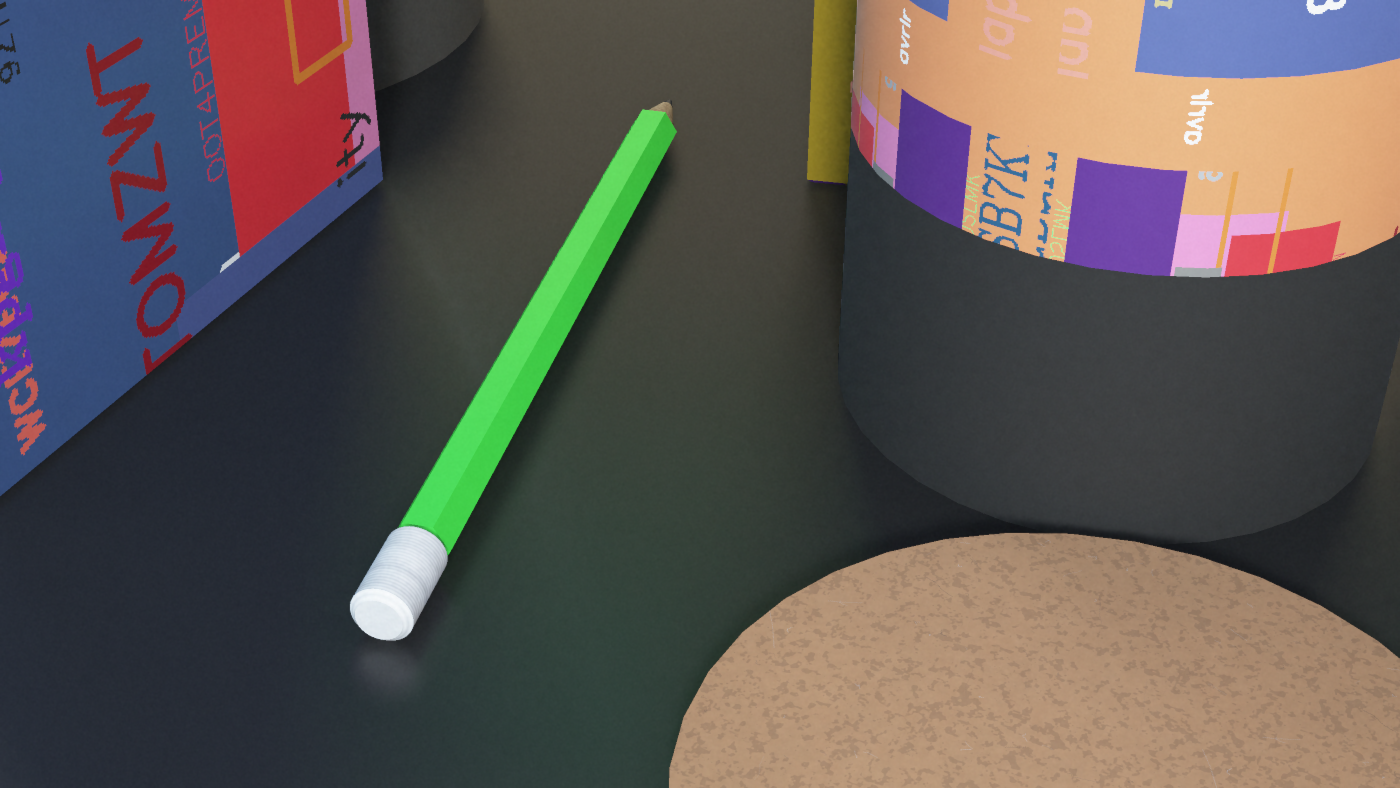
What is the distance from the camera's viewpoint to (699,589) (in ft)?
0.800

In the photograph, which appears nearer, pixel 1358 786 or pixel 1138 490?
pixel 1358 786

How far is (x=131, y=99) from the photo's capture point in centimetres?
26.2

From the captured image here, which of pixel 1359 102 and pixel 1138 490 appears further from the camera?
pixel 1138 490

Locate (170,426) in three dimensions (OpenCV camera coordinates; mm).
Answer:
(-73, 4, 271)

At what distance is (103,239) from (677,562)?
89mm

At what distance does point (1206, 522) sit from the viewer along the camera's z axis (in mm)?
250

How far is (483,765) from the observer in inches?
8.62

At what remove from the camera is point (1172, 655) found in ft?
0.750

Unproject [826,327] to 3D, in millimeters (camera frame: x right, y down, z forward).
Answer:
(19, -10, 293)

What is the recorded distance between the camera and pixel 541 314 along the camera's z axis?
28.2 cm

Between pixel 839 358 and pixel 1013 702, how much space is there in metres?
0.072

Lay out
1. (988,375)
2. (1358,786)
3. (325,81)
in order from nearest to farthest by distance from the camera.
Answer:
(1358,786) < (988,375) < (325,81)

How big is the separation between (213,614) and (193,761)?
25 mm

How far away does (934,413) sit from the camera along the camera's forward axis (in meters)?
0.254

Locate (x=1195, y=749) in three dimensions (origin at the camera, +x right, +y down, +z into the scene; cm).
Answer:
(5.4, 3.9, 21.6)

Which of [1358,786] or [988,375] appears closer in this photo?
[1358,786]

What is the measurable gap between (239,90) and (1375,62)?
0.156 metres

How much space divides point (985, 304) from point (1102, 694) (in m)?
0.049

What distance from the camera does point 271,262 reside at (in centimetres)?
30.3

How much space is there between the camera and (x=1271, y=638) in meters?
0.231

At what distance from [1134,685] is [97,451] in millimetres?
140

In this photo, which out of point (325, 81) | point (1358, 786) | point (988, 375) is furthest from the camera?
point (325, 81)
